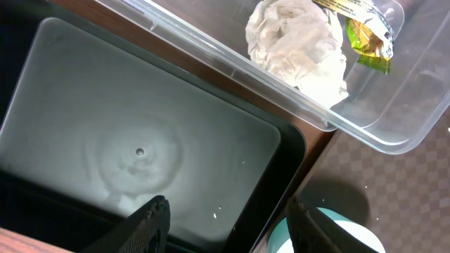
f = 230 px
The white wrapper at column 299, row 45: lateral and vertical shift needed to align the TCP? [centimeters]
5.4 right and 5.2 up

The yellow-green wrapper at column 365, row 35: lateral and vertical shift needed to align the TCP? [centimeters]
11.7 right and 5.8 up

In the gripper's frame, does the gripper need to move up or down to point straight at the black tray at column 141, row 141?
down

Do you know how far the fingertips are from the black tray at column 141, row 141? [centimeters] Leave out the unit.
15.9

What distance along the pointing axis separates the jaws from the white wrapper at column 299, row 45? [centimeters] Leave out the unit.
10.8

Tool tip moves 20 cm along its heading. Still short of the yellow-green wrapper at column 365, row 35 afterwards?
no

